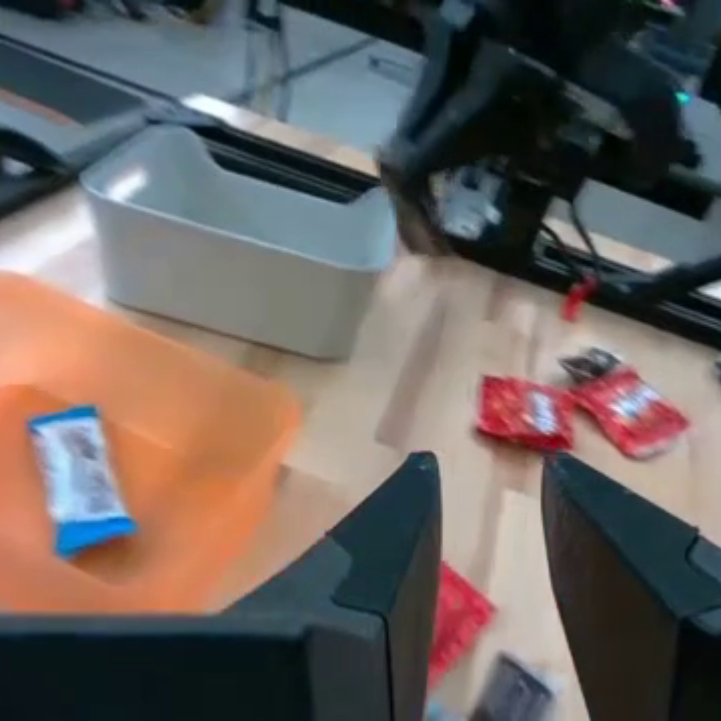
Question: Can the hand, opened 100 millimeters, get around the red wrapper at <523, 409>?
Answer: Yes.

